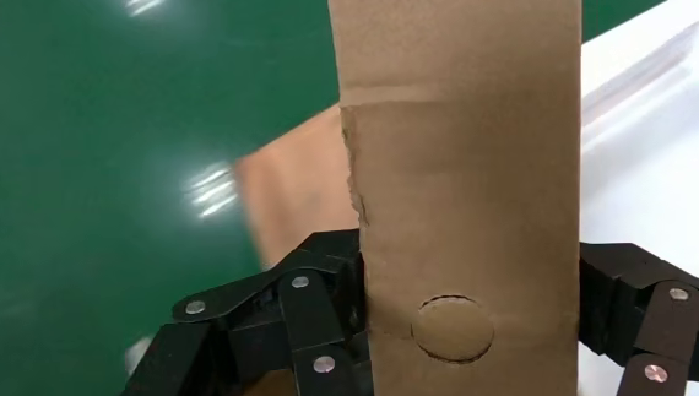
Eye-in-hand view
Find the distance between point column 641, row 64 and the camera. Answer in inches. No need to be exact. 19 inches
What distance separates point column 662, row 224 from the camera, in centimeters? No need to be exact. 49 centimeters
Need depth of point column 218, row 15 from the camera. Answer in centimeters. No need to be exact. 64 centimeters
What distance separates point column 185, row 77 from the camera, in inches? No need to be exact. 26 inches
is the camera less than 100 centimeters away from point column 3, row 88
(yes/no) yes
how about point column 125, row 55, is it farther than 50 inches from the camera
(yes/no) no
